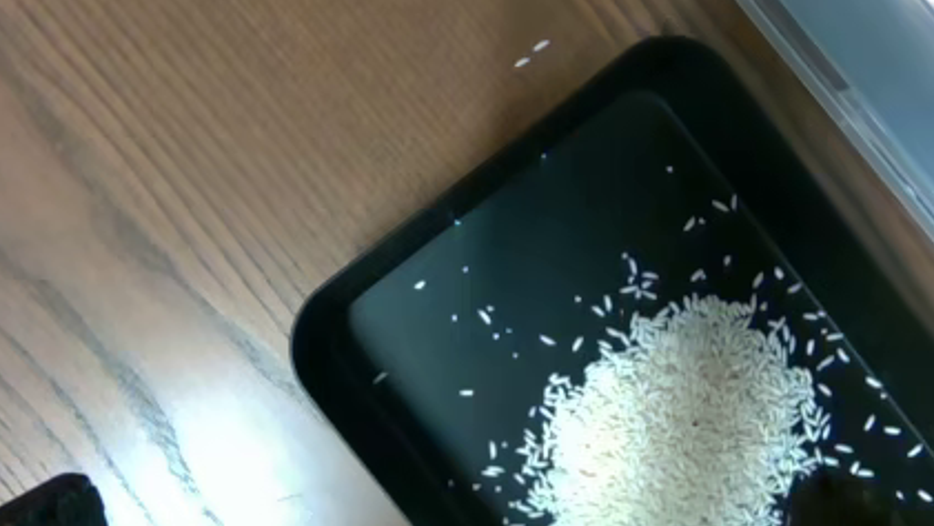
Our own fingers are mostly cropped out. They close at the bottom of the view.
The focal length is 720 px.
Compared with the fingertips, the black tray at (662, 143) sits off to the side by 9 centimeters to the right.
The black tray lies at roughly 29 centimeters from the camera.
